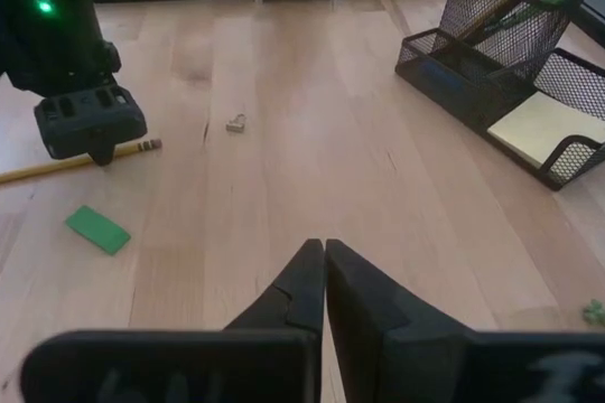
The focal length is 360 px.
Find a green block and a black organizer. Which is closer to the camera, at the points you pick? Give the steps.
Green block: at (96, 228), depth ≈ 26.9 cm
Black organizer: at (477, 66), depth ≈ 37.7 cm
Compare the depths: 26.9 < 37.7
Closer to the camera: green block
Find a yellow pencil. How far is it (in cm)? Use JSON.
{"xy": [149, 144], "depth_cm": 33.0}
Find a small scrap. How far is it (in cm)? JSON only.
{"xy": [236, 124], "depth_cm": 34.3}
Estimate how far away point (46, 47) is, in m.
0.231
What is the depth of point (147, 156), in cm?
32.3
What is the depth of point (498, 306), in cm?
23.9
